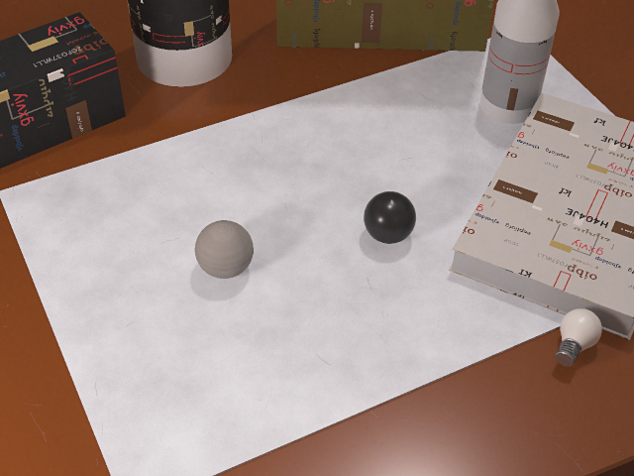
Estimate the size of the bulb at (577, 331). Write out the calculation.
Real size ≈ 3.9 cm
Endpoints: (556, 353), (594, 315)
Size in the image = sqrt((594 - 556)^2 + (353 - 315)^2) = 54 px
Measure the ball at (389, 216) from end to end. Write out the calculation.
Real size ≈ 3.8 cm
Endpoints: (389, 191), (389, 243)
Size in the image = 243 - 191 = 52 px
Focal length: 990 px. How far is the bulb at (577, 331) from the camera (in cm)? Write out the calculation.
Distance = focal length * real size / size in the image = 990 * 3.9 / 54 = 71.5 cm
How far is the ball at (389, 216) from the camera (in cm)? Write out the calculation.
Distance = focal length * real size / size in the image = 990 * 3.8 / 52 = 72.3 cm
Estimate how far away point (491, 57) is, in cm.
82.0
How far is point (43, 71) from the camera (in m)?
0.780
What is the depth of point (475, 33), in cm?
90.3
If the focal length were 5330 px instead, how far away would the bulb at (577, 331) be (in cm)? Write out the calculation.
Distance = focal length * real size / size in the image = 5330 * 3.9 / 54 = 384.9 cm
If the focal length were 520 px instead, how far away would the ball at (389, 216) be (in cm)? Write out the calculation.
Distance = focal length * real size / size in the image = 520 * 3.8 / 52 = 38.0 cm
